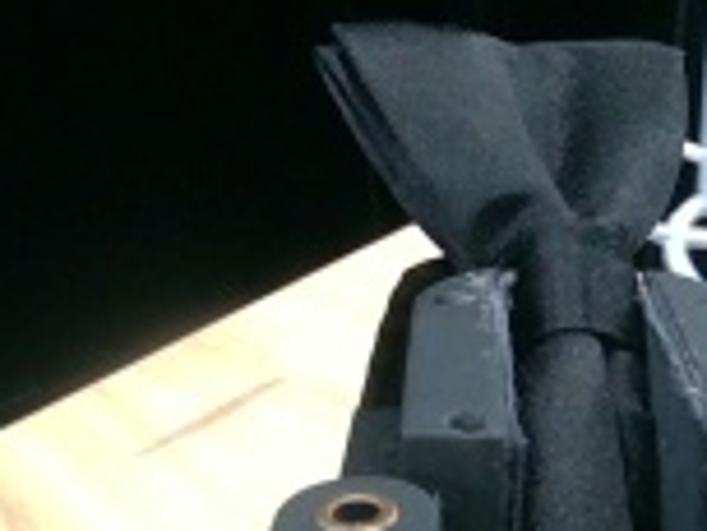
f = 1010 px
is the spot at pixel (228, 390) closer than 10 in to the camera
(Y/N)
N
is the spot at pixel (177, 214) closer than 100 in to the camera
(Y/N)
Y
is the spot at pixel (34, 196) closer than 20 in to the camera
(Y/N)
N
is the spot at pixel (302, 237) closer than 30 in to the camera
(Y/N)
N
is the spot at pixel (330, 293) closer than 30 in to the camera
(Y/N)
Y
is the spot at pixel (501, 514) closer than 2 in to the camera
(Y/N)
N
